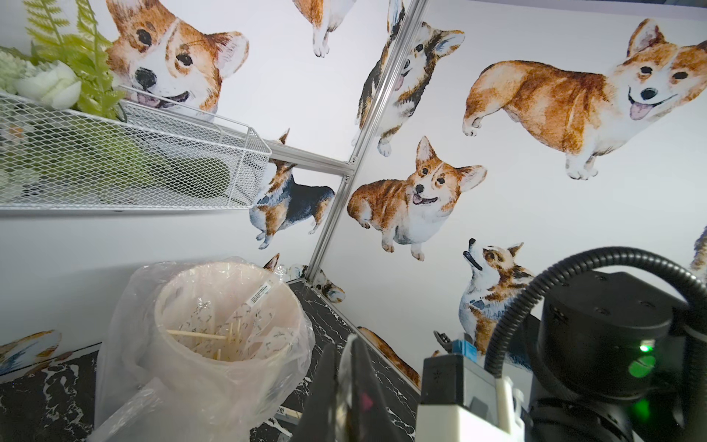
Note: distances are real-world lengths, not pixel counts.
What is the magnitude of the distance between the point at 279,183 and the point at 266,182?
4.3 cm

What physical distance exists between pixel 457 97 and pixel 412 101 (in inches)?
5.10

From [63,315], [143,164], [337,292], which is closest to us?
[143,164]

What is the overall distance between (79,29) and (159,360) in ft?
1.041

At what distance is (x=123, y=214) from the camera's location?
430 mm

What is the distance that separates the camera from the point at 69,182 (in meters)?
0.258

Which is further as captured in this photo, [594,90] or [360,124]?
[360,124]

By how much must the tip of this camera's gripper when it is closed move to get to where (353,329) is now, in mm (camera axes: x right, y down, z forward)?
(23, 288, 697)

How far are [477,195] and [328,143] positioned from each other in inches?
17.09

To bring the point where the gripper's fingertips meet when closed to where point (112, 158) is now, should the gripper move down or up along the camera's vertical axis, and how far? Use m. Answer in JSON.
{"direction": "up", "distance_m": 0.110}

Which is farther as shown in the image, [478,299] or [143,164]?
[478,299]

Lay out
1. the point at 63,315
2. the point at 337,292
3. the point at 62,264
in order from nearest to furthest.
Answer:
the point at 62,264
the point at 63,315
the point at 337,292

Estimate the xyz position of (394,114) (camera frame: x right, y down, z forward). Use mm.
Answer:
(155, -304, 788)

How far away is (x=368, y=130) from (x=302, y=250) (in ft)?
1.463

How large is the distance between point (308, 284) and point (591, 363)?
0.824 metres

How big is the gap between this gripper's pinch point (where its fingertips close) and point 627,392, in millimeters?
175

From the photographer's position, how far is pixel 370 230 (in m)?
0.834

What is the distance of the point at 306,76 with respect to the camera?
56.4cm

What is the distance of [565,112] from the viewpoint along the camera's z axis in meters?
0.558

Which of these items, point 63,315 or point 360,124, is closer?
point 63,315

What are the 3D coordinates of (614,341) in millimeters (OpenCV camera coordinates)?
(152, 66, 140)

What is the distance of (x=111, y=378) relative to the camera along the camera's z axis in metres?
0.266

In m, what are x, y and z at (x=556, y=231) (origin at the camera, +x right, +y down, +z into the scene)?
(0.482, 0.032, 0.563)

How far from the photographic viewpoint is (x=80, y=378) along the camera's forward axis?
406 millimetres

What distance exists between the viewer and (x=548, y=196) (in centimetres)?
57.2

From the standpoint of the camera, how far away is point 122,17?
12.50 inches

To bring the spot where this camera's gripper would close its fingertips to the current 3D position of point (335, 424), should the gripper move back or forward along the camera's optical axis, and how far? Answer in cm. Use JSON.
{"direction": "back", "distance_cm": 3.5}
